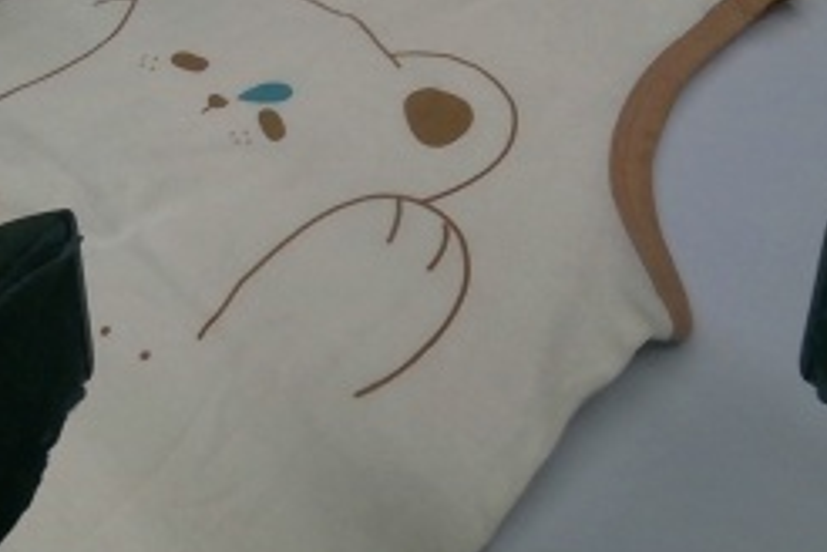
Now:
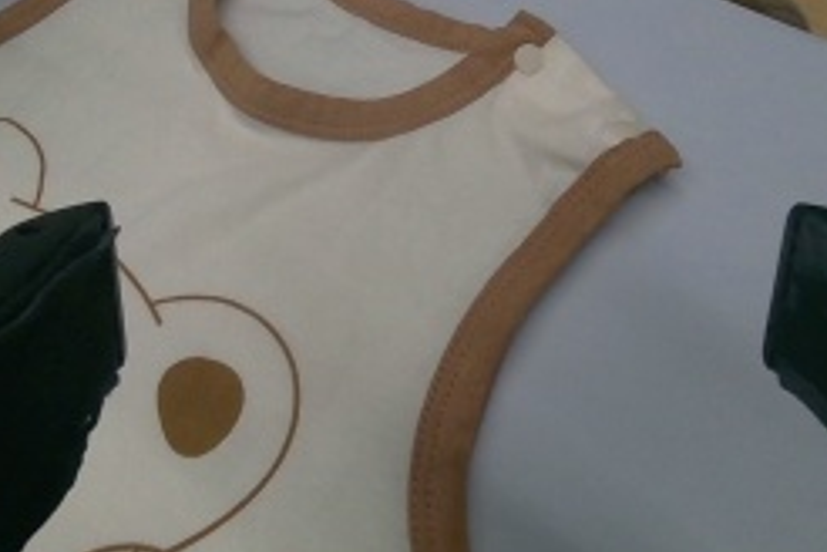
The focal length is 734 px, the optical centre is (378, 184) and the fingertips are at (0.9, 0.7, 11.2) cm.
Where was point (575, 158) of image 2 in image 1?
out of view
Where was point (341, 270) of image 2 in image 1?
[540, 44]
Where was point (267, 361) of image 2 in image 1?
[488, 95]
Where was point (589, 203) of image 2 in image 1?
[739, 9]
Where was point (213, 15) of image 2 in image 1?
out of view
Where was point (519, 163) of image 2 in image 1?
out of view
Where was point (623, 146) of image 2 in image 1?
out of view
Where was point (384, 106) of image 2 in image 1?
out of view
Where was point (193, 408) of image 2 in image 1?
[433, 117]
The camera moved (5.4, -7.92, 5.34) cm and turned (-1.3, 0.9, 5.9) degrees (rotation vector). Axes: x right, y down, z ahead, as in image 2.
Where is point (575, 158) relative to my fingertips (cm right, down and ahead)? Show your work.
In image 1: out of view, so can't triangulate
Depth by eye ≈ 20.0 cm
Right of the camera = (x − centre x) × depth ÷ focal length = (575 − 378) × 20.0 ÷ 734 = 5.4 cm
Down from the camera = (y − centre y) × depth ÷ focal length = (158 − 184) × 20.0 ÷ 734 = -0.7 cm
Offset = (right, down, depth) − fingertips = (5.4, -0.7, 20.0) − (0.9, 0.7, 11.2) = (4.5, -1.4, 8.8) cm
If I closed now, would that point be between the fingertips? no
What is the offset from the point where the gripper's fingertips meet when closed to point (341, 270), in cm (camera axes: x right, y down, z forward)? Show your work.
In image 1: (540, 44)
Lens distortion: small
With the camera's turn undone = (540, 44) rotated by (1.3, -0.9, -5.9) degrees = (513, 12)
Disparity in y = 12 − 270 = -258 px
Pixels from centre = 12 − 184 = -172 px
Depth = (focal length × move down − pixels from centre × move ahead) ÷ disparity = (734 × (-7.92) − (-172) × 5.34) ÷ (-258) = (-5813.28 − (-918.48)) ÷ (-258) = -4894.8 ÷ (-258) = 19.0 cm
Right of the camera = (x − centre x) × depth ÷ focal length = (341 − 378) × 19.0 ÷ 734 = -1.0 cm
Down from the camera = (y − centre y) × depth ÷ focal length = (270 − 184) × 19.0 ÷ 734 = 2.2 cm
Offset = (right, down, depth) − fingertips = (-1.0, 2.2, 19.0) − (0.9, 0.7, 11.2) = (-1.9, 1.5, 7.8) cm
If I closed now, would that point be between the fingertips? no
